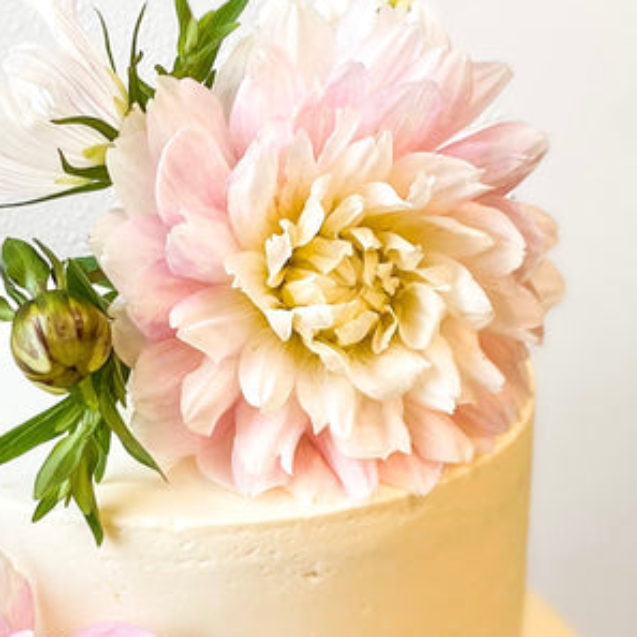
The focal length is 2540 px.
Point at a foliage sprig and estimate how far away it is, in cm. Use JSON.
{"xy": [80, 402], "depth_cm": 57.9}
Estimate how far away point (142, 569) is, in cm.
59.5
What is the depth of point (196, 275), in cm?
56.6
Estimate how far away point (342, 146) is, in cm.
56.0
